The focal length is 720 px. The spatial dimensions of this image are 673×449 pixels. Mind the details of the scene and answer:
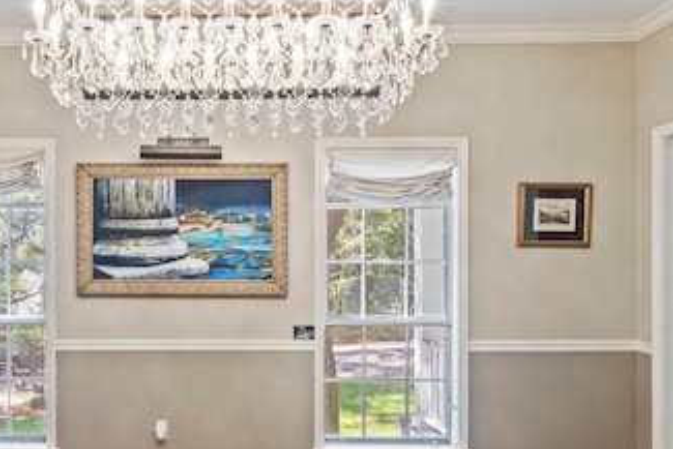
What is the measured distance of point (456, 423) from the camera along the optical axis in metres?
4.64

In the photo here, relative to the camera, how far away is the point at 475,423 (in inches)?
182

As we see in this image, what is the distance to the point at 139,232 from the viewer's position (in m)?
4.38

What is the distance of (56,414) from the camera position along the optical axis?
166 inches

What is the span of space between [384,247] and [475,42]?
1359 millimetres

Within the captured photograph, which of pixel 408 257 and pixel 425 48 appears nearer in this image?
pixel 425 48

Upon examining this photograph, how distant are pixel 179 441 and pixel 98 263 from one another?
1233mm

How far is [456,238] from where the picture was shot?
4.71 metres

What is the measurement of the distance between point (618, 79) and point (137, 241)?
10.2 ft

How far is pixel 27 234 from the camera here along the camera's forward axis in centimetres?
436

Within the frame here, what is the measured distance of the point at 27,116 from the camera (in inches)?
171

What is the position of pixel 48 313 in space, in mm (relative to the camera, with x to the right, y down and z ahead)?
(-1792, 547, 4244)

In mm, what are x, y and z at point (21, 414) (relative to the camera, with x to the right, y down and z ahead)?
(-2015, 1217, 4277)

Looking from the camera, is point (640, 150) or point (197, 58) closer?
point (197, 58)

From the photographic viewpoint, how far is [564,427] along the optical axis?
15.5 ft

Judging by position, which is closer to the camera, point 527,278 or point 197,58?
point 197,58

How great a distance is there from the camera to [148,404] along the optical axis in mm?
4310

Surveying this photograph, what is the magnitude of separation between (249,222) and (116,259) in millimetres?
861

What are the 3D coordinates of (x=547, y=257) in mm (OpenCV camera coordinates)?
(1278, 225, 4782)

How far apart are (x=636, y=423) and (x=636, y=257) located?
103cm

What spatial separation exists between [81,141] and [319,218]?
1.56 meters
